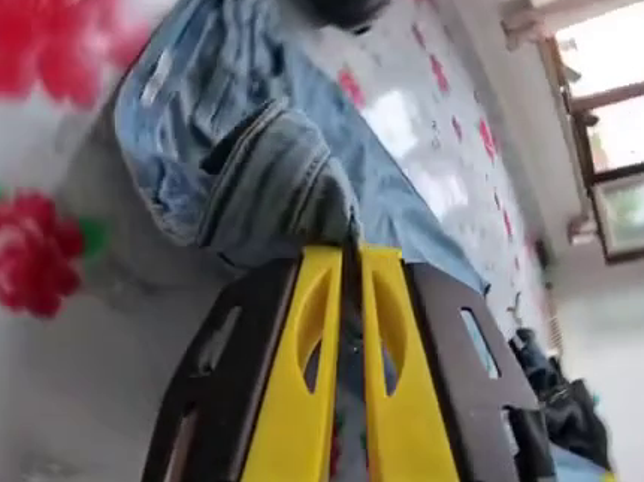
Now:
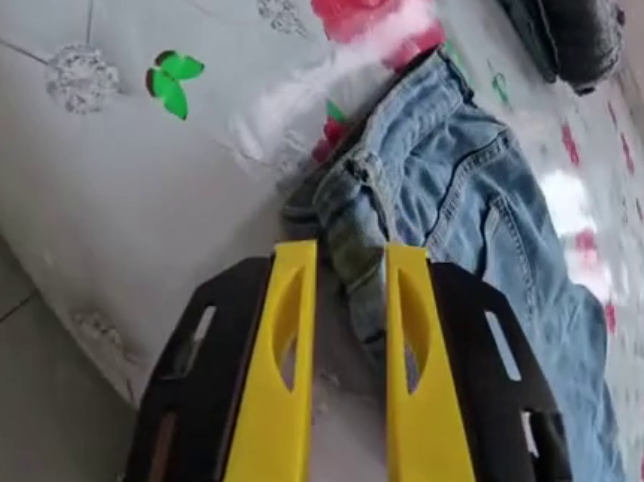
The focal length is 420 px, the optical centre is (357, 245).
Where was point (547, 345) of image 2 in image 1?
hidden
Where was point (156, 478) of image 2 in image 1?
on the gripper
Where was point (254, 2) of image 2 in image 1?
out of view
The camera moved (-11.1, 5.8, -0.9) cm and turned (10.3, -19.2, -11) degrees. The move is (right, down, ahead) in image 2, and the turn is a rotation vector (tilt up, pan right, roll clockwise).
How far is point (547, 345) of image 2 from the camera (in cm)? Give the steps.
Match in image 1: hidden, so can't triangulate
Depth by eye ≈ 35.7 cm
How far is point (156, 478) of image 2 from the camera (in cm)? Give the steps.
Match in image 1: it moves with the camera, so can't triangulate
Depth by eye ≈ 6.1 cm
